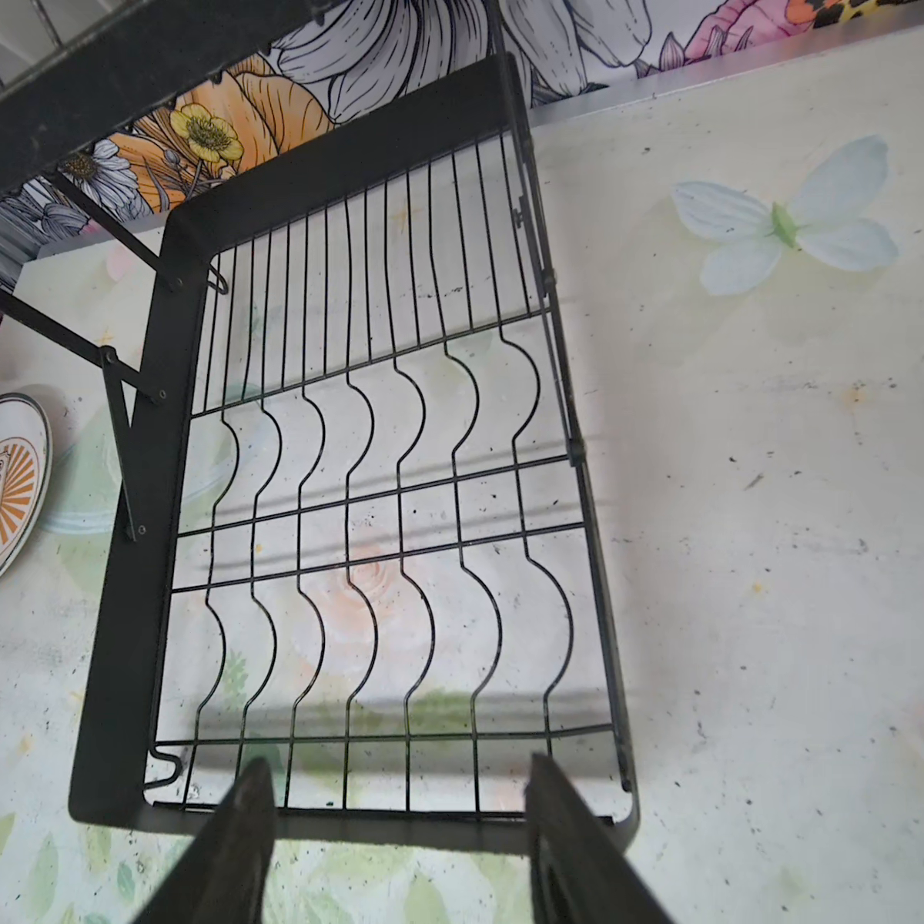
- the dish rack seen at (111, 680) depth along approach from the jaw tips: 0.17 metres
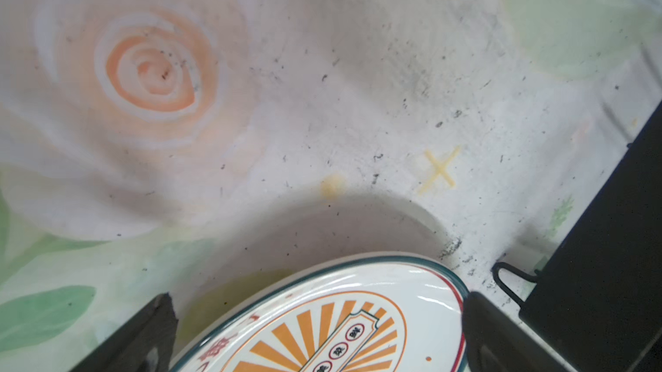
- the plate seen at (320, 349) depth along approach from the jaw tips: 0.03 metres
